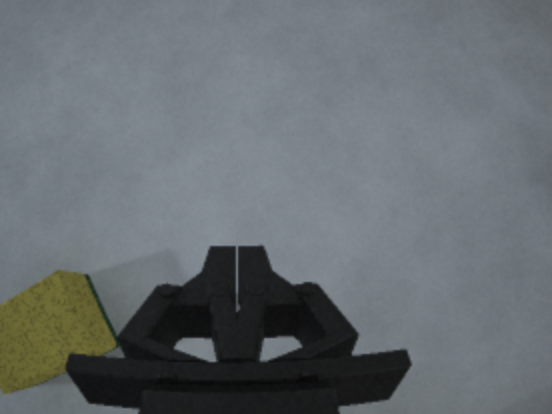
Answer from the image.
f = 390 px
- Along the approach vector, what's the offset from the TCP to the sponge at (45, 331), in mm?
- 28 millimetres from the fingertips.
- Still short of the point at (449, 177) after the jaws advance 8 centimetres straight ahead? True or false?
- true
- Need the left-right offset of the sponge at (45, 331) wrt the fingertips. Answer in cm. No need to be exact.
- 12 centimetres left, approximately.
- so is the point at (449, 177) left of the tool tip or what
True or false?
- false
